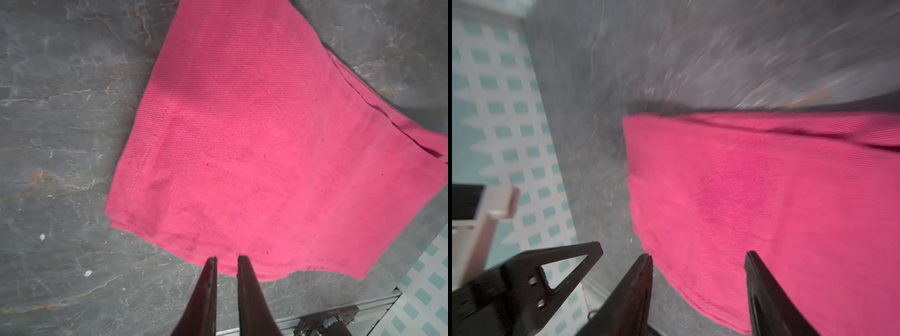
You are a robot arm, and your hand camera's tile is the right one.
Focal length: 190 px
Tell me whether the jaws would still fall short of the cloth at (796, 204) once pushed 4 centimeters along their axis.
yes
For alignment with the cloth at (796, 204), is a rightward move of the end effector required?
yes
